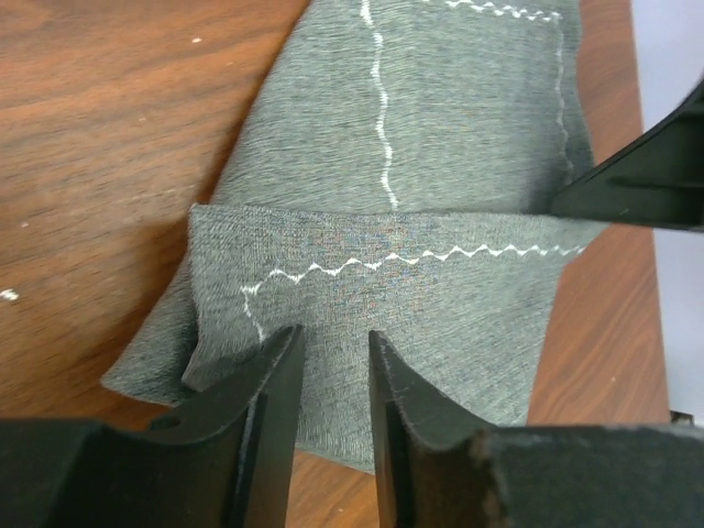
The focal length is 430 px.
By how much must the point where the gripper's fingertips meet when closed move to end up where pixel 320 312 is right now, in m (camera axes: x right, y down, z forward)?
(-0.007, -0.007, 0.020)

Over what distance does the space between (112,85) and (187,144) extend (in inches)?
1.05

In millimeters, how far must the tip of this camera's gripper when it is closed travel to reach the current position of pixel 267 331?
24

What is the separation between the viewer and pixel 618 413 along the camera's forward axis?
0.420m

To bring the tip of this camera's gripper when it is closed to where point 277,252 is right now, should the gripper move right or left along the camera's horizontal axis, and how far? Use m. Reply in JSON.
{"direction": "left", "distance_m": 0.021}

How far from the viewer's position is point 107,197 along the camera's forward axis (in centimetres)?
13.0

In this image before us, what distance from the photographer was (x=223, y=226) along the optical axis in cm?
13.5

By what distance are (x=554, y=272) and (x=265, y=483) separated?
10.33 inches

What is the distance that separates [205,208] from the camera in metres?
0.129

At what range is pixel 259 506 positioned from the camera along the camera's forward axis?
77 millimetres

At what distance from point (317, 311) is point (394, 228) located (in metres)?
0.054

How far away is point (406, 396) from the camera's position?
87 mm

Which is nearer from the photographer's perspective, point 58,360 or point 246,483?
point 246,483

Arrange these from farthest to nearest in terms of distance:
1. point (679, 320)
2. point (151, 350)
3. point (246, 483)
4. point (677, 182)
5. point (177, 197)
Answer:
point (679, 320)
point (677, 182)
point (177, 197)
point (151, 350)
point (246, 483)

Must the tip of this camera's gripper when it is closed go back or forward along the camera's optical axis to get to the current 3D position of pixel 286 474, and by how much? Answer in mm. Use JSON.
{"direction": "back", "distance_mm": 39}

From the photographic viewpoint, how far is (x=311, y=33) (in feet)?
0.539

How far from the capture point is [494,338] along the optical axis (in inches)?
9.87

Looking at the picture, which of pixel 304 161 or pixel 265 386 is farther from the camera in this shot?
pixel 304 161

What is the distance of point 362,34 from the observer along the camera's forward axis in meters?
0.175

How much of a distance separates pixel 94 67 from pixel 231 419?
116 mm

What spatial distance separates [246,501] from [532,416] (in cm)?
28.6

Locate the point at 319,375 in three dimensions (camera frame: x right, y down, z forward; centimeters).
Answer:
(-1.6, 4.3, 17.0)

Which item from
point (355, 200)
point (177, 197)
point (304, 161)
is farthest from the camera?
point (355, 200)

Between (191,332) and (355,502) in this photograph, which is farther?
(355,502)

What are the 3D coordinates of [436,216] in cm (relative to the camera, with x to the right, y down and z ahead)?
(3.8, -2.5, 21.1)

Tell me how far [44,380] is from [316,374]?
0.088 meters

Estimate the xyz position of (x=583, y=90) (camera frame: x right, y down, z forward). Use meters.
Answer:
(0.180, -0.142, 0.340)
